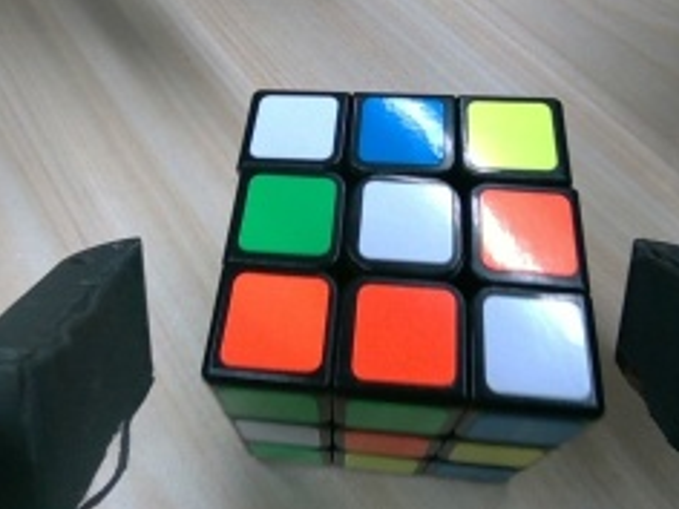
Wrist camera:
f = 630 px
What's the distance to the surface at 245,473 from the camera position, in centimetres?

roughly 13.5 cm

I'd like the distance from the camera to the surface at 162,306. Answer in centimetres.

roughly 15.4 cm

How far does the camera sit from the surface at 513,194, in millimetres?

roughly 87 mm

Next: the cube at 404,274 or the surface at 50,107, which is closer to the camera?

the cube at 404,274

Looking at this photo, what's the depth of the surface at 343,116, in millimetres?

roughly 94 mm

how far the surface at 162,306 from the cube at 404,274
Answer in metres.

roughly 0.090 m

